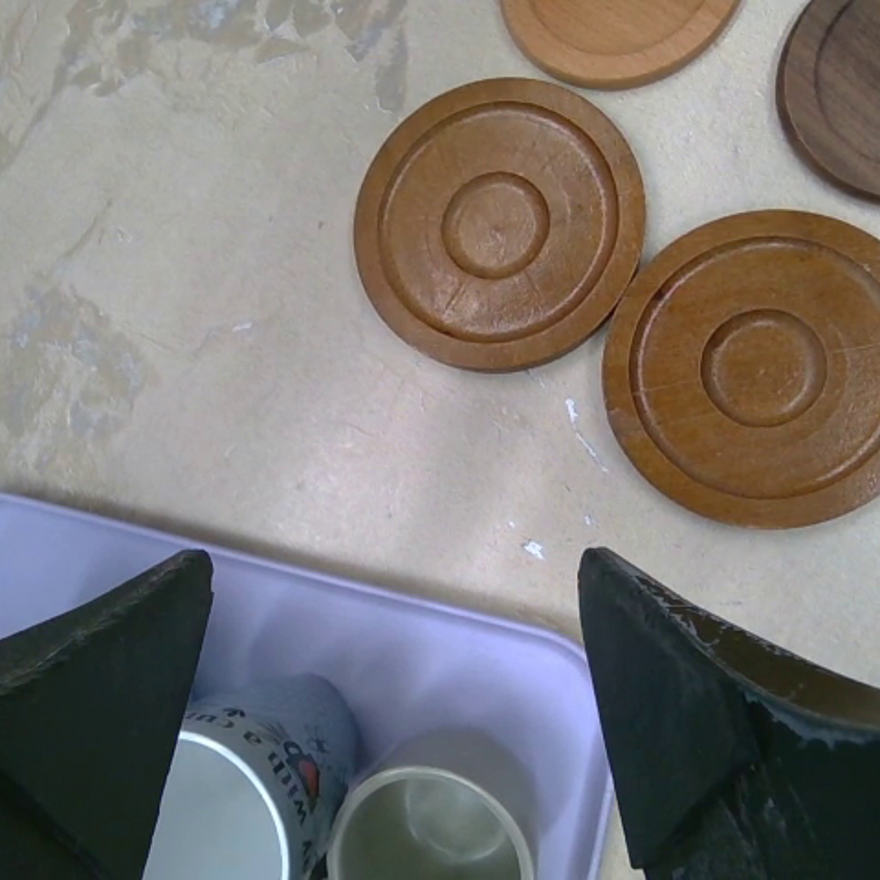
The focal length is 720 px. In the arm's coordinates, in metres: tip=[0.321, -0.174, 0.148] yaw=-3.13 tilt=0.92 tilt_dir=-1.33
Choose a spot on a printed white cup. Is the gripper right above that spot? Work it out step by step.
Printed white cup: at (231, 789)
Spot straight below the gripper: (502, 530)
Gap right in the image ≈ -0.062 m
Gap up in the image ≈ -0.070 m
Image right, in the arm's axes = (cos(yaw), sin(yaw)) = (cos(-3.13), sin(-3.13)) = (-1.000, -0.012)
Image up, in the arm's axes = (-sin(yaw), cos(yaw)) = (0.012, -1.000)
Move = gap right · image right + gap up · image up = -0.062 · (-1.000, -0.012) + (-0.070) · (0.012, -1.000) = (0.061, 0.071) m
Target = tip + move = (0.321, -0.174) + (0.061, 0.071) = (0.382, -0.103) m
Distance to move = √(0.061² + 0.071²) = 0.094 m
Lined up (within 0.02 m)? 0.094 ≥ 0.02, so no
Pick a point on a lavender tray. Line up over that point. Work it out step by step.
Lavender tray: at (387, 622)
Spot straight below the gripper: (502, 530)
Gap right in the image ≈ -0.044 m
Gap up in the image ≈ -0.036 m
Image right, in the arm's axes = (cos(yaw), sin(yaw)) = (cos(-3.13), sin(-3.13)) = (-1.000, -0.012)
Image up, in the arm's axes = (-sin(yaw), cos(yaw)) = (0.012, -1.000)
Move = gap right · image right + gap up · image up = -0.044 · (-1.000, -0.012) + (-0.036) · (0.012, -1.000) = (0.044, 0.037) m
Target = tip + move = (0.321, -0.174) + (0.044, 0.037) = (0.365, -0.137) m
Distance to move = √(0.044² + 0.037²) = 0.057 m
Lined up already (within 0.02 m)? 0.057 ≥ 0.02, so no
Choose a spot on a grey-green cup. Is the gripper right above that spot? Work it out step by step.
Grey-green cup: at (431, 836)
Spot straight below the gripper: (502, 530)
Gap right in the image ≈ -0.025 m
Gap up in the image ≈ -0.116 m
Image right, in the arm's axes = (cos(yaw), sin(yaw)) = (cos(-3.13), sin(-3.13)) = (-1.000, -0.012)
Image up, in the arm's axes = (-sin(yaw), cos(yaw)) = (0.012, -1.000)
Move = gap right · image right + gap up · image up = -0.025 · (-1.000, -0.012) + (-0.116) · (0.012, -1.000) = (0.024, 0.116) m
Target = tip + move = (0.321, -0.174) + (0.024, 0.116) = (0.345, -0.058) m
Distance to move = √(0.024² + 0.116²) = 0.118 m
Lined up (within 0.02 m)? 0.118 ≥ 0.02, so no
